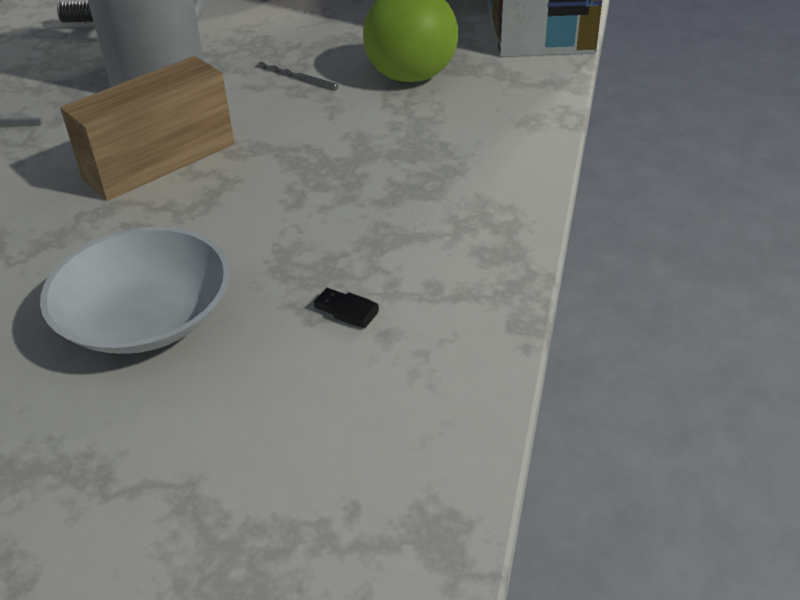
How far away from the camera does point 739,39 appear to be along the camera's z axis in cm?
209.1

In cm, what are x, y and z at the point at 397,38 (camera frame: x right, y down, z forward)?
(-0.2, -16.6, 57.5)

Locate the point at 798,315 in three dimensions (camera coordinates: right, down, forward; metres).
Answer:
(0.611, 0.024, 1.390)

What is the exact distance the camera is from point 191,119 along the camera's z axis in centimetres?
53.1

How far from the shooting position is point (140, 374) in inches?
16.31

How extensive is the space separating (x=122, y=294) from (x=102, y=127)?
0.104 metres

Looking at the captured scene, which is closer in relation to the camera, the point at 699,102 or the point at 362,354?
the point at 362,354

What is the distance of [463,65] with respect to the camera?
631mm

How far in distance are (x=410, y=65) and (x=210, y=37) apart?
17.9cm

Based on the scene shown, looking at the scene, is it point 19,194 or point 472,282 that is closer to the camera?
point 472,282

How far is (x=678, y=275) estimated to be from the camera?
1469 mm

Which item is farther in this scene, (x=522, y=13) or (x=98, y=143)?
(x=522, y=13)

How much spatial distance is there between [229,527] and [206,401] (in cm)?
6.9

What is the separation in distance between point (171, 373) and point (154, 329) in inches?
1.12

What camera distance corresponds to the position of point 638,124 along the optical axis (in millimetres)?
1823

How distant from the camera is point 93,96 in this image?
1.680ft

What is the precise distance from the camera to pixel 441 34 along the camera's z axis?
1.902ft
